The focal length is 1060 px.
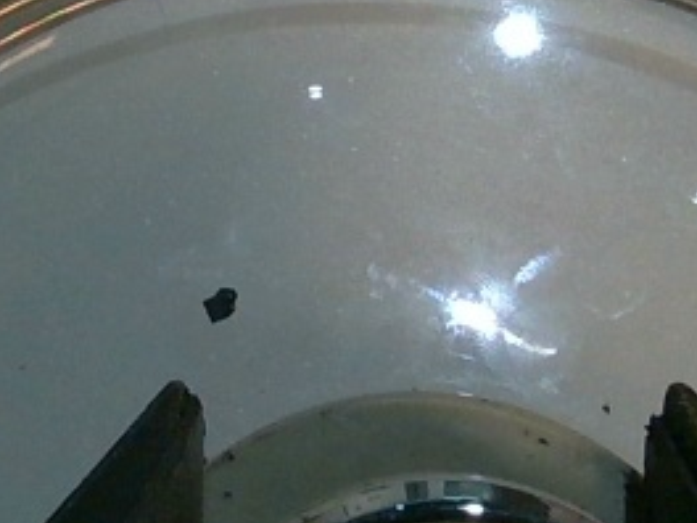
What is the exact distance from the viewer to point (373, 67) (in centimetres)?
17.0

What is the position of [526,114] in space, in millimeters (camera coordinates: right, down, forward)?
(28, -23, 167)

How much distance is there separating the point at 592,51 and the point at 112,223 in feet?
0.265

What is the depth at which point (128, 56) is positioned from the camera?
16.5 centimetres

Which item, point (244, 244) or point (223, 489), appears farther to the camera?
point (244, 244)

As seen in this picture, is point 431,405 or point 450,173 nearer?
point 431,405

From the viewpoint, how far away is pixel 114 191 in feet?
0.532

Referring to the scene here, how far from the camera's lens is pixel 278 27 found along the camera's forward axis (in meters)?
0.169

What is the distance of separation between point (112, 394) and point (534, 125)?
7.7 centimetres

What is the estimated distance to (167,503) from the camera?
0.078 m

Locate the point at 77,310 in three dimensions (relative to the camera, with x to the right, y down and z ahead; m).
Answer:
(-0.041, 0.007, 0.158)

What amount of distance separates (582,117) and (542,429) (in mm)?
84

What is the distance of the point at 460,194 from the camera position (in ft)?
0.538

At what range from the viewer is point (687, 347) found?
153 mm

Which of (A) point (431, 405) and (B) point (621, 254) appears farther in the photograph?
(B) point (621, 254)

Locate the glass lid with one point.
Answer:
(278,157)

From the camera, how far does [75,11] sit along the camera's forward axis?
0.165 m

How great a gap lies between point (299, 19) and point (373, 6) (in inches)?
0.49
